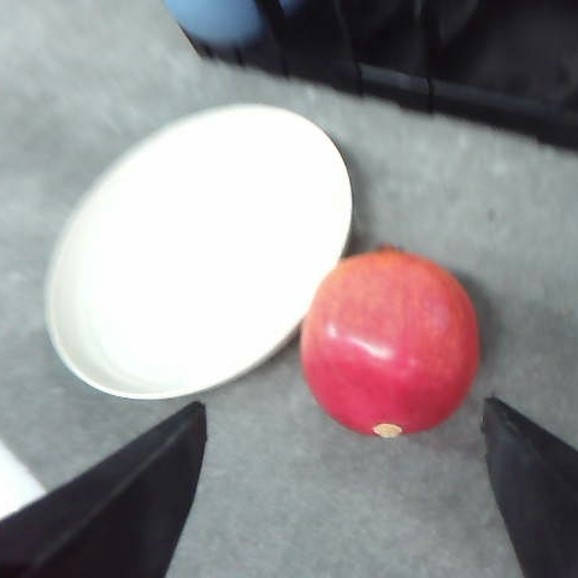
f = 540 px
open gripper how much for the glossy red pomegranate near (390, 342)? A rough figure will do.
Answer:
7 centimetres.
Not the pixel distance, the real one: how far is the plate near (194, 247) from the desk near (573, 277)? A rough figure will do.
Answer:
23 centimetres.
Looking at this photo, is the plate near (194, 247) or the glossy red pomegranate near (390, 342) farther from where the picture was taken?
Answer:
The plate.
What's the camera's distance to the desk near (573, 277)? A rough figure will do.
Answer:
26 centimetres.
